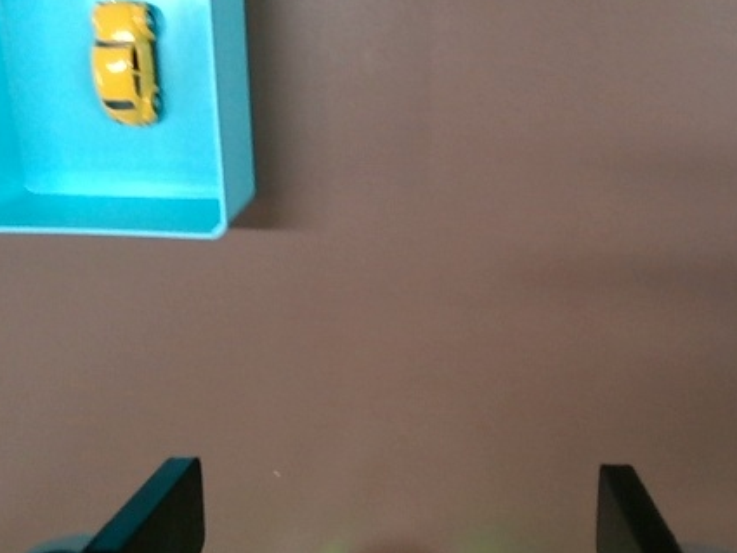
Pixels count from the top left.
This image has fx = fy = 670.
**Question:** How long is it, the yellow beetle car at x=123, y=71, in cm? Roughly is fine. Just the number.
**Answer:** 10

**Question:** Quick check: width of the yellow beetle car at x=123, y=71, in cm? Roughly is fine. Just the number.
**Answer:** 5

**Question:** distance from camera to the yellow beetle car at x=123, y=71, in cm? Roughly is fine. Just the number.
**Answer:** 57

